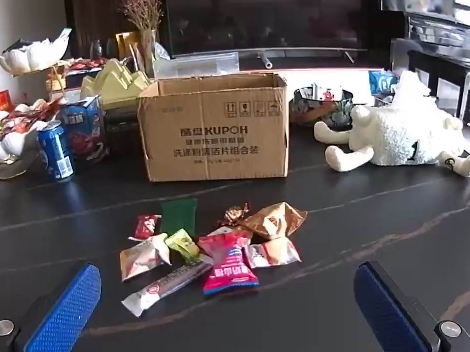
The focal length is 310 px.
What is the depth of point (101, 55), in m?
1.805
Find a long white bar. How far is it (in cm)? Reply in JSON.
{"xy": [163, 286], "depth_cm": 30.6}
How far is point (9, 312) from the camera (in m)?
0.275
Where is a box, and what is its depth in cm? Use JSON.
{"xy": [218, 128], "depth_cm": 46.8}
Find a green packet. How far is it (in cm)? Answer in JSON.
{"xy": [179, 214], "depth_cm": 43.2}
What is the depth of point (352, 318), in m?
0.266
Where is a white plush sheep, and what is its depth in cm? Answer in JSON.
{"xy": [398, 136], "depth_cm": 49.1}
